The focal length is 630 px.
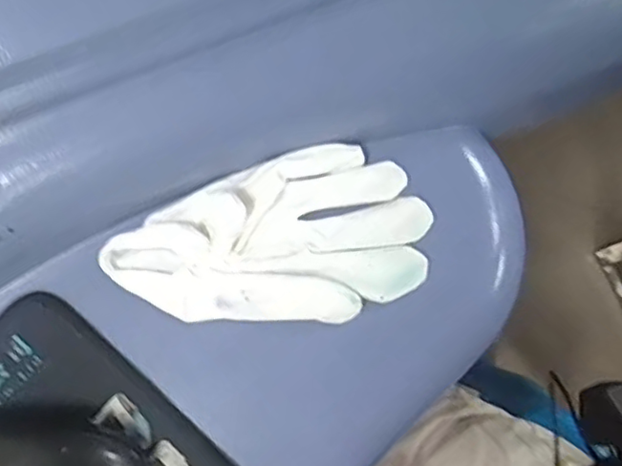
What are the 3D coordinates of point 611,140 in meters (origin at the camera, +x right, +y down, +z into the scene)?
(0.538, -0.165, 1.126)

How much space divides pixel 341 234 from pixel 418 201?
45 millimetres

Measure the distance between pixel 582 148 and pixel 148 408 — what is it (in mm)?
1027

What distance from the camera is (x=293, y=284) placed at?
1.034 ft

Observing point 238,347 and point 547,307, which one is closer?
point 238,347

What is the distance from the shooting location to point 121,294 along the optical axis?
0.319 meters

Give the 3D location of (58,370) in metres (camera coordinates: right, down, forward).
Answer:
(-0.126, 0.069, 0.313)

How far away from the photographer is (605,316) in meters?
1.091

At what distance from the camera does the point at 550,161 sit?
45.48 inches

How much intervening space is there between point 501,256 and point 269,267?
5.05 inches

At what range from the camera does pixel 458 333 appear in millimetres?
335

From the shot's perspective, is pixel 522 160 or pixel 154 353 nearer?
pixel 154 353

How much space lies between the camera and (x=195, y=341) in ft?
1.035

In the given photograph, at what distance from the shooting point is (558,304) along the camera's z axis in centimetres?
111.4

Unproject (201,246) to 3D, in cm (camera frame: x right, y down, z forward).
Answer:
(-5.5, 0.7, 31.5)

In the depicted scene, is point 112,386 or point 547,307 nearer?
point 112,386

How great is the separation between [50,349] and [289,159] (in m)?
0.153

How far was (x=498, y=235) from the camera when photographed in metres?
0.348

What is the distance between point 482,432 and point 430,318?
222mm

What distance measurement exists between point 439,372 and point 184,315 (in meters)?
0.137

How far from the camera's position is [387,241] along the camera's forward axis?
0.321 m
